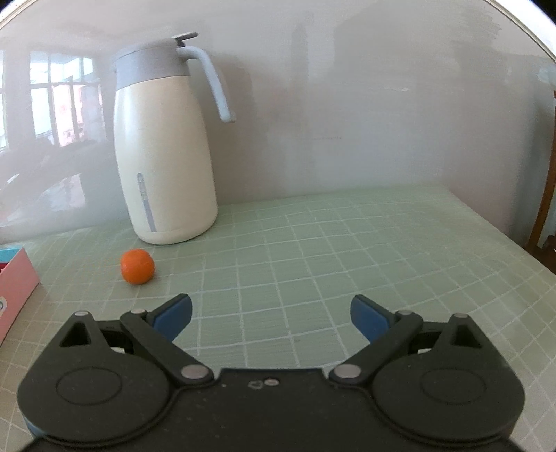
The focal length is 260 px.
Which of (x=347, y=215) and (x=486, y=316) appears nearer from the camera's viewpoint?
(x=486, y=316)

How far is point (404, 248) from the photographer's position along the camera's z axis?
0.293 meters

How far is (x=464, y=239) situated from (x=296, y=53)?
1.255 ft

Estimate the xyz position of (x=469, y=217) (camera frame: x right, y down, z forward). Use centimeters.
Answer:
(34.6, -3.4, 35.7)

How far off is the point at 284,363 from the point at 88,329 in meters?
0.144

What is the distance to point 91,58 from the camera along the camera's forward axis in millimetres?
284

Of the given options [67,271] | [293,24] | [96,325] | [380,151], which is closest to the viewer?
[96,325]

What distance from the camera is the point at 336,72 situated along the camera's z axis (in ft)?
1.188

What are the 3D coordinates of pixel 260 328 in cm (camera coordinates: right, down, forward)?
(-1.0, 7.6, 20.7)

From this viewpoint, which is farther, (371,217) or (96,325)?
(371,217)

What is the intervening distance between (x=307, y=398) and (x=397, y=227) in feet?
1.107

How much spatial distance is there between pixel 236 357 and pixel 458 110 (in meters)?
0.609

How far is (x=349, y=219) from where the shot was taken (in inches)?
14.14

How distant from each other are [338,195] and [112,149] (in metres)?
0.407

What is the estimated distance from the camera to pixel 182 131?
278 millimetres

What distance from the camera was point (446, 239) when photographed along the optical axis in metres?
0.301

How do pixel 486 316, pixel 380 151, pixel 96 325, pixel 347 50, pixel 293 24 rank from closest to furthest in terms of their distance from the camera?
pixel 96 325
pixel 486 316
pixel 293 24
pixel 347 50
pixel 380 151

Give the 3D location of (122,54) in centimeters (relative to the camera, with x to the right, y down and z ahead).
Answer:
(-18.3, -22.3, 21.8)

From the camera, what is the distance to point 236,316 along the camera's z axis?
0.220m

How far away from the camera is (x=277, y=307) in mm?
227

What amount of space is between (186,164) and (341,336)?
0.832 feet

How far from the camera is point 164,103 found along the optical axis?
0.834 feet
